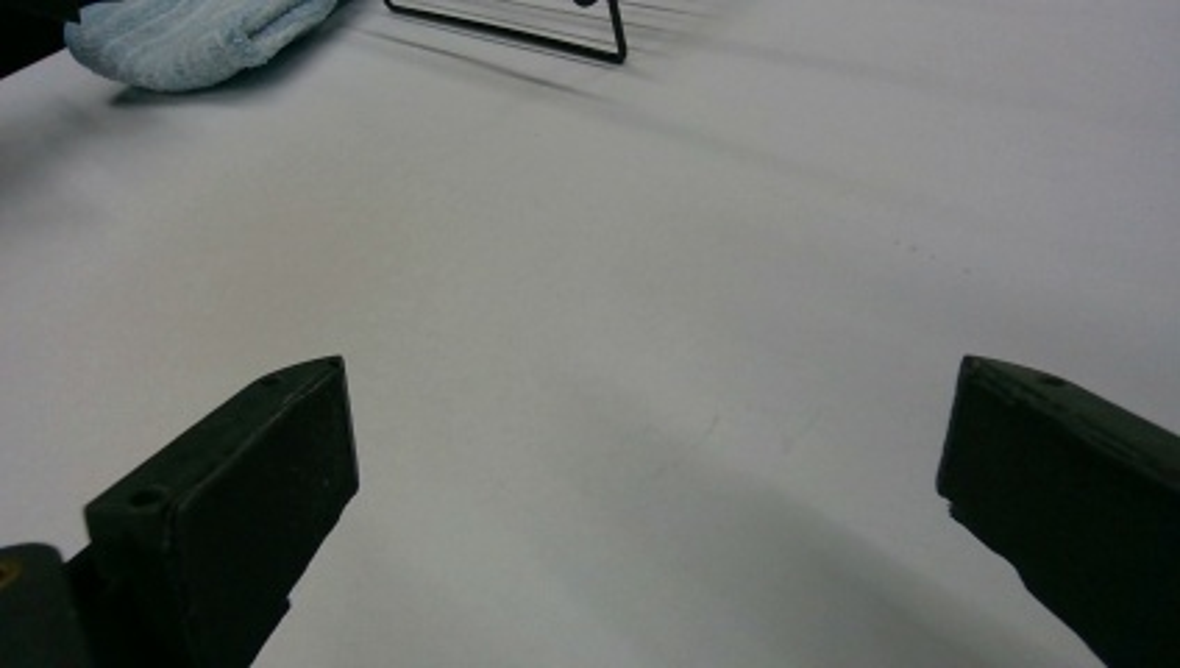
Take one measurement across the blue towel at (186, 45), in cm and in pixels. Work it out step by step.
Real size ≈ 12.7 cm
Opposite edges: (68, 45), (282, 45)
Size in pixels = 282 - 68 = 214 px
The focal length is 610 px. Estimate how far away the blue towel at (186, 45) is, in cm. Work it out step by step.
Distance from the camera = focal length * real size / size in pixels = 610 * 12.7 / 214 = 36.2 cm
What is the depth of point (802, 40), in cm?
25.5
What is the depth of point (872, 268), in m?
0.172
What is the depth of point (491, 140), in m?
0.259
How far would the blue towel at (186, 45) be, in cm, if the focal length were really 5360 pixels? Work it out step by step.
Distance from the camera = focal length * real size / size in pixels = 5360 * 12.7 / 214 = 318.1 cm
